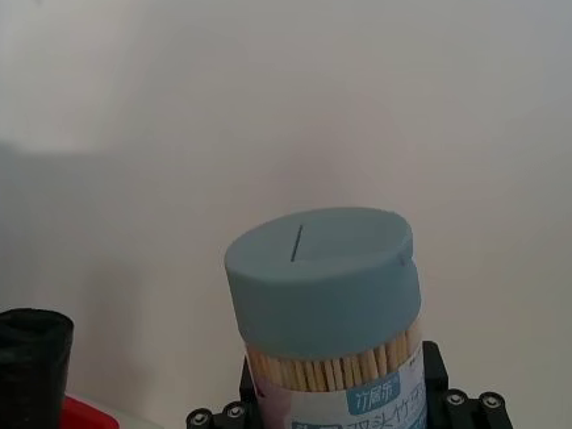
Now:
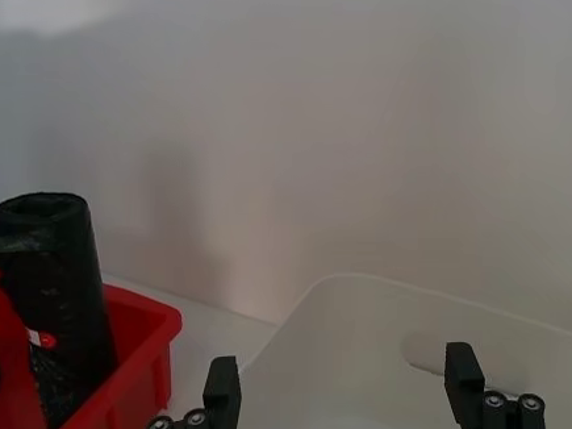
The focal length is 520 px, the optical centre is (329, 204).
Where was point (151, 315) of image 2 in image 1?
[93, 424]
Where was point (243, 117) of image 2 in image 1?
[197, 252]
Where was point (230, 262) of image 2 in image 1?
[156, 374]
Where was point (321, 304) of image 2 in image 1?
hidden
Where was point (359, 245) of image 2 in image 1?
hidden
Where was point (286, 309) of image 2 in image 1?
hidden
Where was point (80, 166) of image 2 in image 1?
[25, 268]
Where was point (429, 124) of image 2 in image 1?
hidden
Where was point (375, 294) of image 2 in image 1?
hidden
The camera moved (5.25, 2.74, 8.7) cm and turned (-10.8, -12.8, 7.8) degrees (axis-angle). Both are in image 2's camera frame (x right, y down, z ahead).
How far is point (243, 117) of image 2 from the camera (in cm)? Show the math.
In image 1: (197, 252)
Lens distortion: small
Corrected for the turn = (197, 252) rotated by (10.8, 12.8, -7.8) degrees = (317, 163)
Parallax in x = 317 − 243 = 74 px
Pixels from centre = 317 − 329 = -12 px
Depth = (focal length × move right − pixels from centre × move ahead) / parallax = (520 × 5.25 − (-12) × 8.7) / 74 = (2730 − (-104.4)) / 74 = 2834.4 / 74 = 38.3 cm
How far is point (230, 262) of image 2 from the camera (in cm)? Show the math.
In image 1: (156, 374)
Lens distortion: small
Corrected for the turn = (156, 374) rotated by (10.8, 12.8, -7.8) degrees = (298, 278)
Parallax in x = 298 − 230 = 68 px
Pixels from centre = 298 − 329 = -31 px
Depth = (focal length × move right − pixels from centre × move ahead) / parallax = (520 × 5.25 − (-31) × 8.7) / 68 = (2730 − (-269.7)) / 68 = 2999.7 / 68 = 44.1 cm
